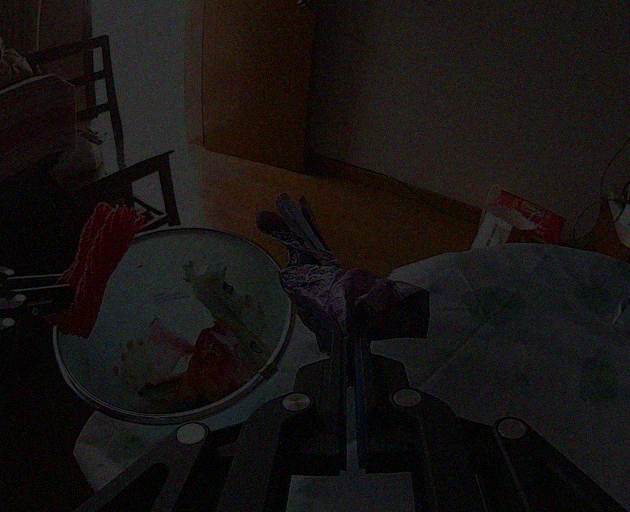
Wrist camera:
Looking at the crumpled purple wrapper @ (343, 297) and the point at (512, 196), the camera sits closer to the crumpled purple wrapper @ (343, 297).
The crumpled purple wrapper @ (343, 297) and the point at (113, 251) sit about 7.6 in from each other.
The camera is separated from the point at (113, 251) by 8.8 in.
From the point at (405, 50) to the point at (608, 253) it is 51.6 in.
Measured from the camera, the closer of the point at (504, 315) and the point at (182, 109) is the point at (504, 315).
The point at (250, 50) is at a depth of 64.2 in.
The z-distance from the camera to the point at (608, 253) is 39.7 in.
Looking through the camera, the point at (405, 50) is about 54.1 in away.
